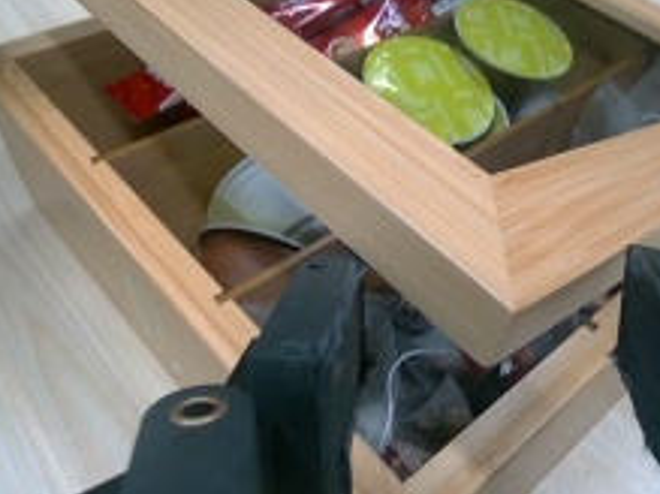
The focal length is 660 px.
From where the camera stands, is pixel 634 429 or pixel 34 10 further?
pixel 34 10

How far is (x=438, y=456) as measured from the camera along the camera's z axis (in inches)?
5.69

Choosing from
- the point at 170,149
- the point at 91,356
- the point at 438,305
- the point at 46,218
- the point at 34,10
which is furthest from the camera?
the point at 34,10

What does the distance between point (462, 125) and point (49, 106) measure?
14.1cm

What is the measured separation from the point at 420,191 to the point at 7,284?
0.23m

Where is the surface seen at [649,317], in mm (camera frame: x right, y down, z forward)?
(41, 9, 79)

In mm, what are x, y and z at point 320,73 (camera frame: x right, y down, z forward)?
(-1, -32, 123)

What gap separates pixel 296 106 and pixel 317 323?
44mm

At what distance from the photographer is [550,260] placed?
0.09 m

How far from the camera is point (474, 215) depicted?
90 millimetres

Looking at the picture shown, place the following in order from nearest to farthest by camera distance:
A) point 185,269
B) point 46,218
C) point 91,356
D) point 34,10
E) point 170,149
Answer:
point 185,269
point 170,149
point 91,356
point 46,218
point 34,10

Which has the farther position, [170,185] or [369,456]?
[170,185]

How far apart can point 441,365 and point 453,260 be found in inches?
4.68

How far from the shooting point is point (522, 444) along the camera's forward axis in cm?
14.6

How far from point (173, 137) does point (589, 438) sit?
17.7cm

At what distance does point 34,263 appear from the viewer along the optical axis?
0.28 metres

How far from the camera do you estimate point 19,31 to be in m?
0.40

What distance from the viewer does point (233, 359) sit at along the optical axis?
0.535 feet

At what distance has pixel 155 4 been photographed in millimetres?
138

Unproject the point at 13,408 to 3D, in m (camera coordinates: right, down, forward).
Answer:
(-0.106, 0.055, 0.242)

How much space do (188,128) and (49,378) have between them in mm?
103

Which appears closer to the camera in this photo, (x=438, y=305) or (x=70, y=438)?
(x=438, y=305)

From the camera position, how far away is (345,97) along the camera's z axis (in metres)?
0.12
